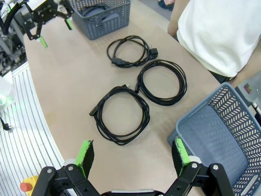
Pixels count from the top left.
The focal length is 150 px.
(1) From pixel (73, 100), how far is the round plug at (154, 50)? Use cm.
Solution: ~33.2cm
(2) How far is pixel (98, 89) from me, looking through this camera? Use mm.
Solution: I'd estimate 480mm.
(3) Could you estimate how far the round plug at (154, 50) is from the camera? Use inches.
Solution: The depth is 20.3in.
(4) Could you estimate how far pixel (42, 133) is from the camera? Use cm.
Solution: It's roughly 54.5cm from the lens.
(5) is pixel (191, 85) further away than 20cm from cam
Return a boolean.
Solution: True
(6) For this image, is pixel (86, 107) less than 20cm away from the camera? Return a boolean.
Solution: False
